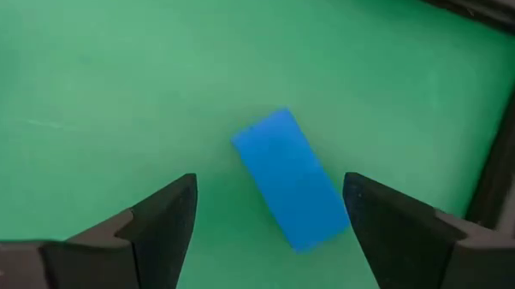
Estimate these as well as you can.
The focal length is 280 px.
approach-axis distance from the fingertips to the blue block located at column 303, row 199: 1.0cm.
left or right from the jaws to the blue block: Right.
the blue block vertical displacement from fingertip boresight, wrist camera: 1.4cm down.
